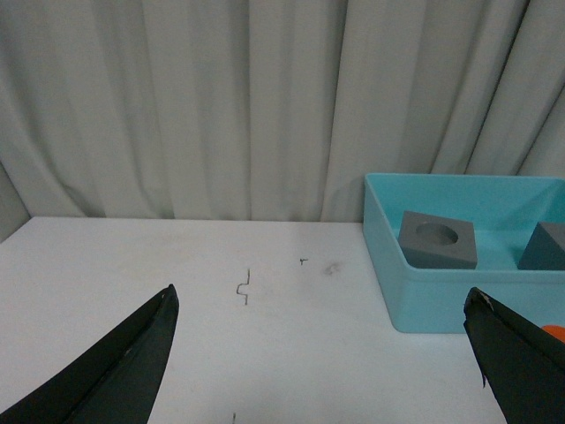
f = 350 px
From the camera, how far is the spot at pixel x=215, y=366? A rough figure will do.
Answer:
Approximately 37 centimeters.
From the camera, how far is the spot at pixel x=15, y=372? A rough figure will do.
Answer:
Approximately 36 centimeters.
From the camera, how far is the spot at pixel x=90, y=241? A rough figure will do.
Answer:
Approximately 56 centimeters.
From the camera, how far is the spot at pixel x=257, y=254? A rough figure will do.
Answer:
Approximately 53 centimeters.
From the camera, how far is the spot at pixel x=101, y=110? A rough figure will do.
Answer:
Approximately 49 centimeters.
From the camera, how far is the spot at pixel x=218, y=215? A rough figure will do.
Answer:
Approximately 61 centimeters.
